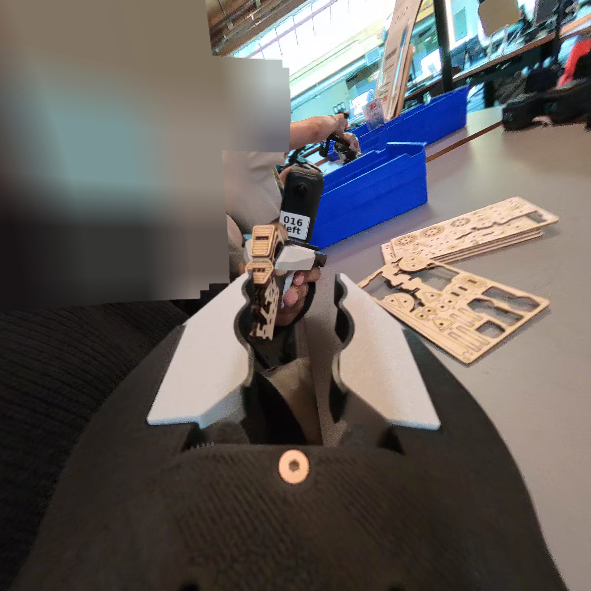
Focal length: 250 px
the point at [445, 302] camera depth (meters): 0.254
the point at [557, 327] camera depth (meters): 0.194
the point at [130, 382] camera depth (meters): 0.071
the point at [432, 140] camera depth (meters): 0.808
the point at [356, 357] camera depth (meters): 0.080
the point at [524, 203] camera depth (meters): 0.320
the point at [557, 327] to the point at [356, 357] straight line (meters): 0.217
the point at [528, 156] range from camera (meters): 0.443
